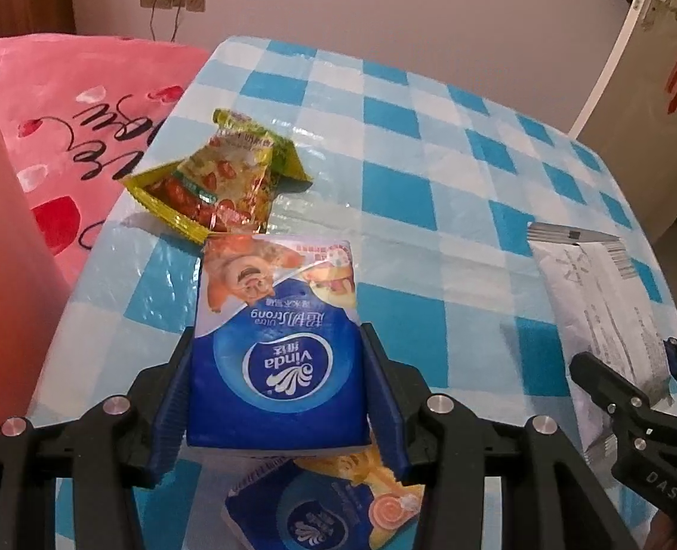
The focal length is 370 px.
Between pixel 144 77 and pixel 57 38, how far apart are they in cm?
35.1

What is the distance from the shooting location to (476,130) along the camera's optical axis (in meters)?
0.361

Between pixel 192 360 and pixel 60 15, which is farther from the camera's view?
pixel 60 15

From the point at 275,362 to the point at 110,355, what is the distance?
94 millimetres

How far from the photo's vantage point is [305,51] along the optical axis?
366 mm

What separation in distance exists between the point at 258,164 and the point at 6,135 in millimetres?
456

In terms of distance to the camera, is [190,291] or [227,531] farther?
[190,291]

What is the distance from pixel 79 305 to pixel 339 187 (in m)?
0.178

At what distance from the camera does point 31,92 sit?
1.247ft

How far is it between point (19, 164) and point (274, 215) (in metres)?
0.384

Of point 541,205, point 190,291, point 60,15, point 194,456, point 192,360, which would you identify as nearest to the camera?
point 192,360

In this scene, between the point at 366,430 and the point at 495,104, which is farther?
the point at 495,104

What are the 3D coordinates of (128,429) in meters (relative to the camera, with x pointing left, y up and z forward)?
(0.044, -0.035, 0.066)

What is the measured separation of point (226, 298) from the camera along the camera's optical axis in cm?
10.9

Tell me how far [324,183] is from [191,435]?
19.0 cm

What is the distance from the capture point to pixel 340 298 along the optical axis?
4.63 inches

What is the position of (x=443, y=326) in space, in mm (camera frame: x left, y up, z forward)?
(-61, -30, 205)

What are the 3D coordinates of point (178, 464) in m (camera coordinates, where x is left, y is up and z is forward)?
(0.062, -0.081, 0.127)

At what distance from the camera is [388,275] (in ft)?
0.702

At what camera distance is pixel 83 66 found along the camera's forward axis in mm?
437

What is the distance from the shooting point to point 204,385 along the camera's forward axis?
9.7 cm

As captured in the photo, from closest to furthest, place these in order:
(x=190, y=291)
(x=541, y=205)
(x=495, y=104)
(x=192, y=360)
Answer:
(x=192, y=360) < (x=190, y=291) < (x=541, y=205) < (x=495, y=104)

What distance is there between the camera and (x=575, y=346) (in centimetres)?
16.8
